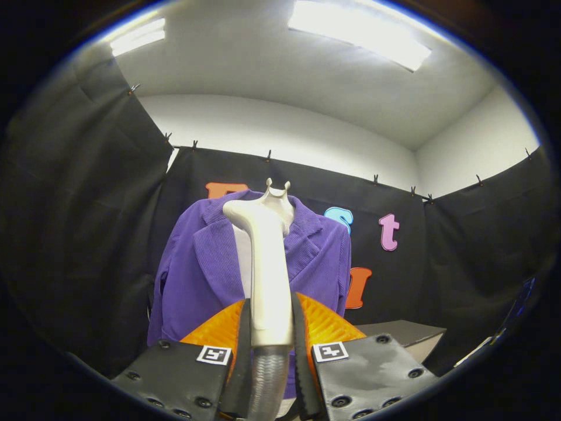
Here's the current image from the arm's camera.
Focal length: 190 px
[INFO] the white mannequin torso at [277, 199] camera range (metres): 0.485
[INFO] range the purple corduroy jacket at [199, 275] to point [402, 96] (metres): 2.623
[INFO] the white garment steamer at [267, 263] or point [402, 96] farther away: point [402, 96]
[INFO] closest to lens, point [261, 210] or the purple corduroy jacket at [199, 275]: point [261, 210]
